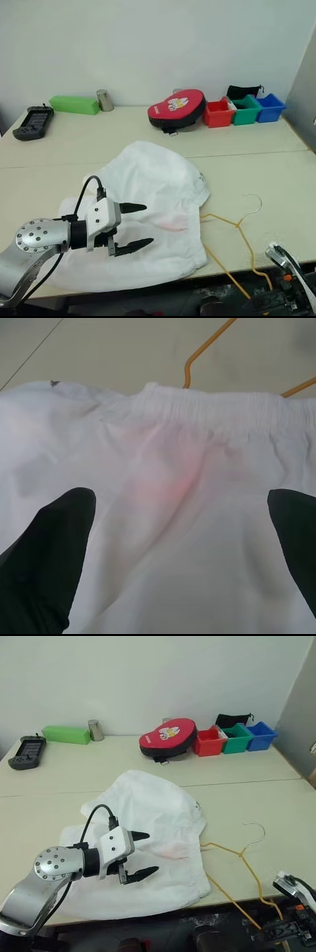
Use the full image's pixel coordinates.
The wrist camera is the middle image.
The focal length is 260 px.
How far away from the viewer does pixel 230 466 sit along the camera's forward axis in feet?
0.583

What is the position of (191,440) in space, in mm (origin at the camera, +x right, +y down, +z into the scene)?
(24, -26, 191)

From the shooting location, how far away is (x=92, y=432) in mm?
203

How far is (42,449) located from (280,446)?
0.176 m

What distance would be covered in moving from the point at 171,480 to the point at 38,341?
1.302 ft

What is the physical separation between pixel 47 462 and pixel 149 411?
0.087 m

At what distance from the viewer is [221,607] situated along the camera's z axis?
0.122 metres

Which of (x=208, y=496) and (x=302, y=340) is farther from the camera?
(x=302, y=340)

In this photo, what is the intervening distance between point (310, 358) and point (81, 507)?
0.268m

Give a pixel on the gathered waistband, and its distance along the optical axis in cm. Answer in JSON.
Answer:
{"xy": [234, 410], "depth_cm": 20.9}

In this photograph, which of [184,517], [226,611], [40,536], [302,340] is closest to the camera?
[40,536]

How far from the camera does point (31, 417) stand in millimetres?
213

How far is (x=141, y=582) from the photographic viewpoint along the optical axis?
13.4 centimetres

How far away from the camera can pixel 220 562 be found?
0.137 metres

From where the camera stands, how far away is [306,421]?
0.191 metres

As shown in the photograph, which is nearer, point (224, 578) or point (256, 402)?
point (224, 578)

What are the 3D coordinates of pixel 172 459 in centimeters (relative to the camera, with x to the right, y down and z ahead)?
(1.0, -1.2, 17.9)

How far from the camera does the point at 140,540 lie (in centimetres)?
15.1
